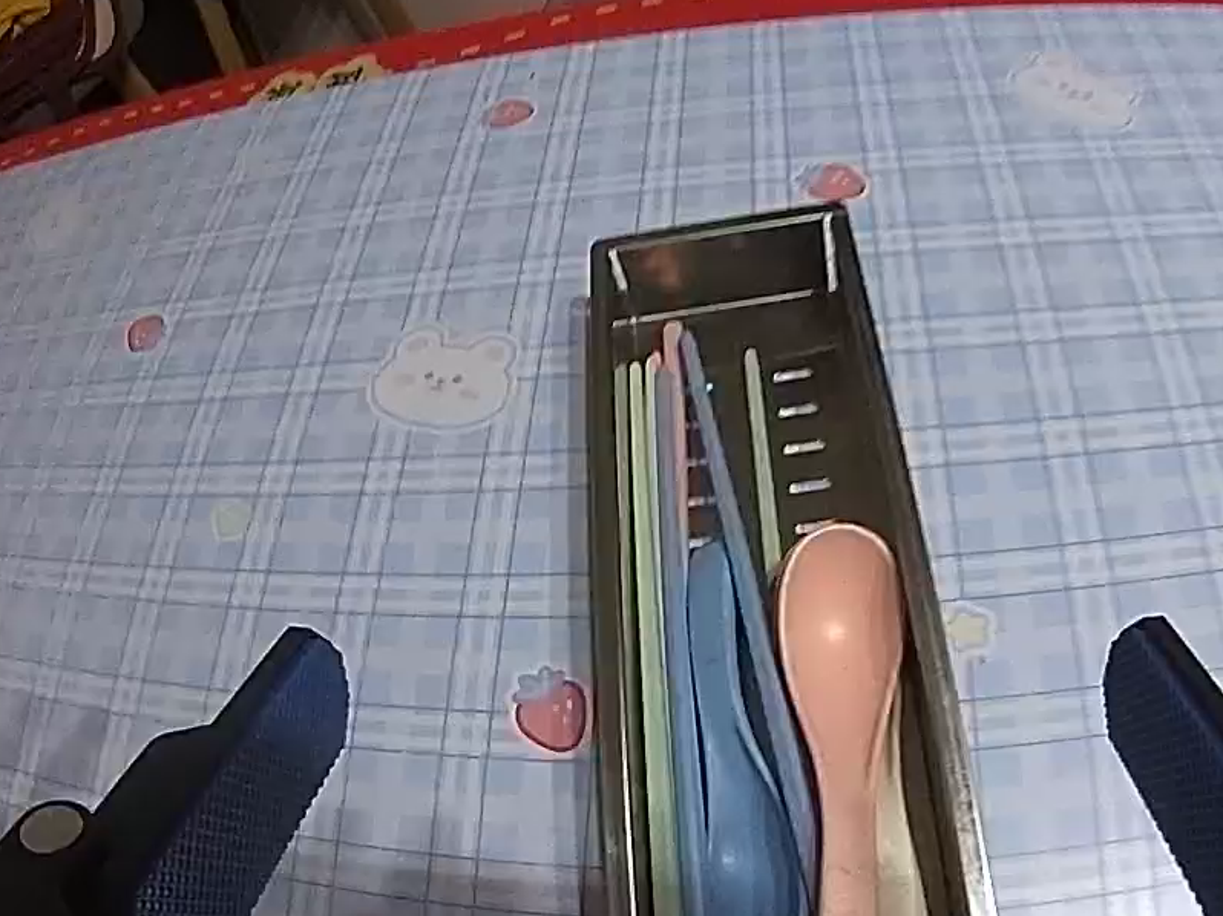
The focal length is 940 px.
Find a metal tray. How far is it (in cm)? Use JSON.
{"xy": [771, 285], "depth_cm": 37.7}
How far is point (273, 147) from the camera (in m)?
0.506
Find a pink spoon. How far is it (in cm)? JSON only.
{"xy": [840, 610], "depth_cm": 26.1}
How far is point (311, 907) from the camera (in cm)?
25.3
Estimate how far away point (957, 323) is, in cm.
36.1
